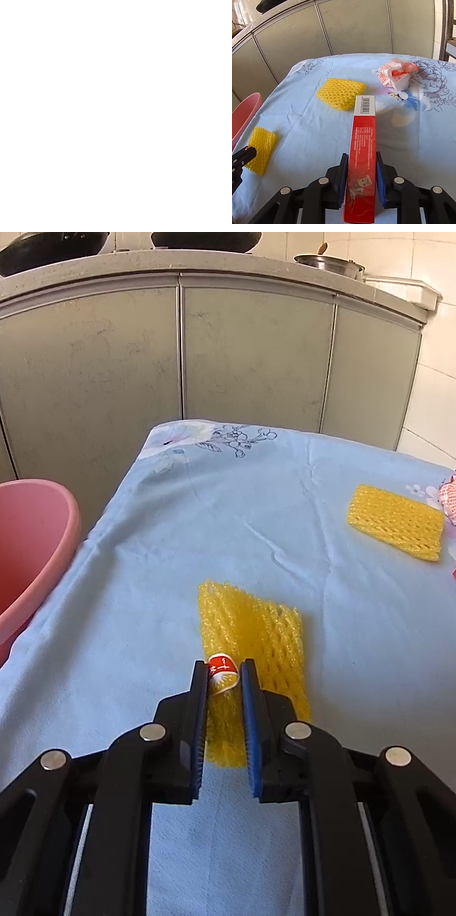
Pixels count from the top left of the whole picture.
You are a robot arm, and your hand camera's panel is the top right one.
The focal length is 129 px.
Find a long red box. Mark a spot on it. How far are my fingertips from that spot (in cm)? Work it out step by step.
Where the fingertips would meet: at (361, 158), depth ≈ 12.9 cm
Long red box: at (363, 152), depth ≈ 11.0 cm
Ahead = object depth - fingertip depth = 11.0 - 12.9 = -1.9 cm
Right of the fingertips ≈ 0.2 cm
Down from the fingertips ≈ -1.1 cm
Distance = √(ahead² + right² + down²) = √((-1.9)² + 0.2² + (-1.1)²) = 2.2 cm
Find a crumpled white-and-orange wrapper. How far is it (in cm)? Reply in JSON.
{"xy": [396, 75], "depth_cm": 18.2}
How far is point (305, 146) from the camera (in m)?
0.175
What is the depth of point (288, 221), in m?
0.045
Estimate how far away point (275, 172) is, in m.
0.153
